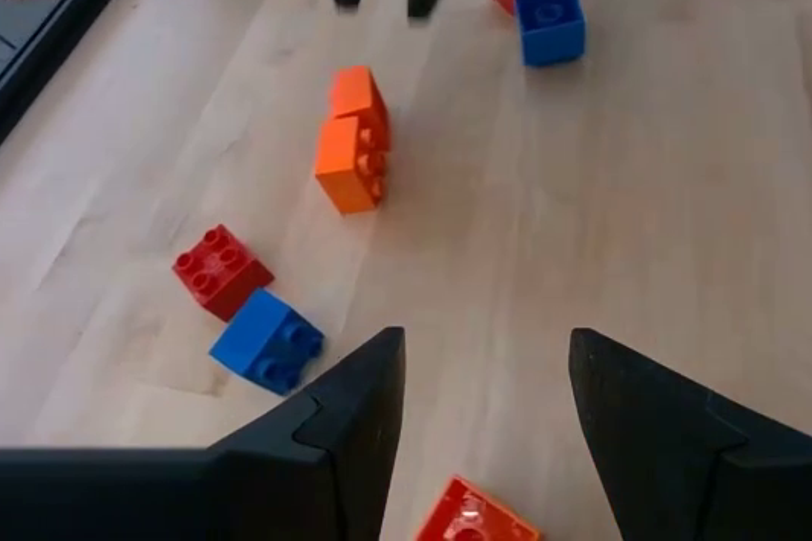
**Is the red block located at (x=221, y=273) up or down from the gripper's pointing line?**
down

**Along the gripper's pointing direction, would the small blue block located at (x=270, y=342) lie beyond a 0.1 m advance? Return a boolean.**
False

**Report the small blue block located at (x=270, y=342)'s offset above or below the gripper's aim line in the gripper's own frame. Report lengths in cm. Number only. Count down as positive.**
3.3

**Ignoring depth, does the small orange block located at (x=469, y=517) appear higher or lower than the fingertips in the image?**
Lower

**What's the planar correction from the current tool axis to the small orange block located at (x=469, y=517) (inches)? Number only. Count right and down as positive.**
[-0.1, 2.6]

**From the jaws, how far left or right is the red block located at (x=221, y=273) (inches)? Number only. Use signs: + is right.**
-4.3

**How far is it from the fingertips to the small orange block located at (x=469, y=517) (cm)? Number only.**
6.9

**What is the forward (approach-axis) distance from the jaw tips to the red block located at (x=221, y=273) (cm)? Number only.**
11.1

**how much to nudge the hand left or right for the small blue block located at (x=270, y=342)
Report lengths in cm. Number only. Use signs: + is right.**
-7.5

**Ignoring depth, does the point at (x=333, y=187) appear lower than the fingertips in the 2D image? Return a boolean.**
False

